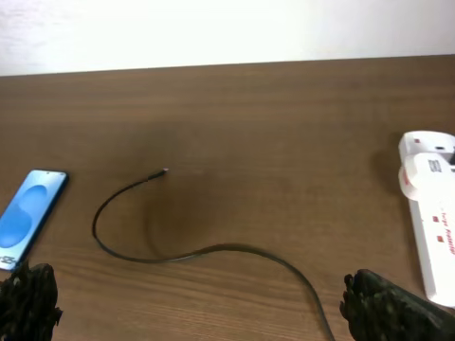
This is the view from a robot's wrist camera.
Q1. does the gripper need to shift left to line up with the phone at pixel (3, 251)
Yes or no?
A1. Yes.

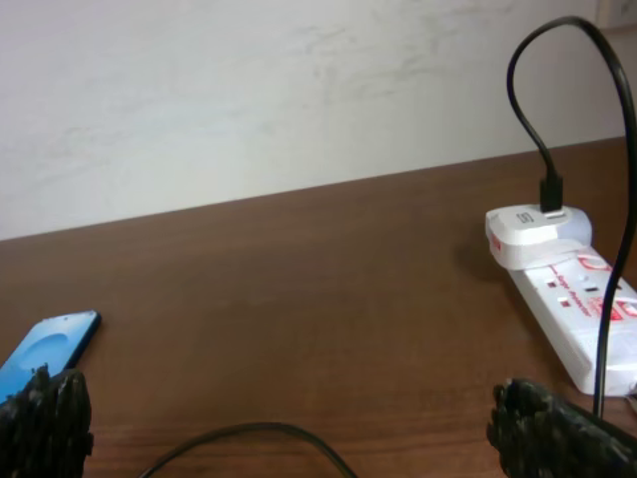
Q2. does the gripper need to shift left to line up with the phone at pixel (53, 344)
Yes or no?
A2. Yes.

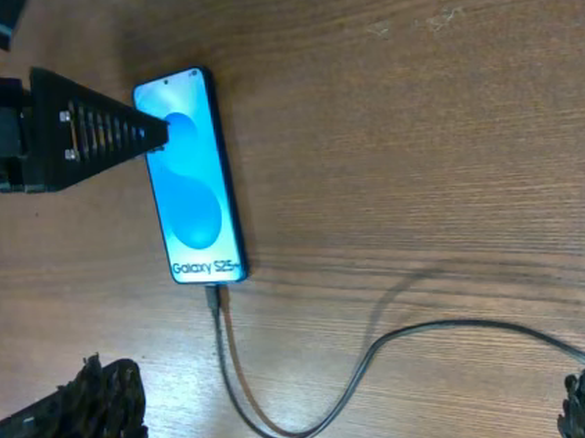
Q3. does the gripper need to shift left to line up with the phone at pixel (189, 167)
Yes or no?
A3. Yes.

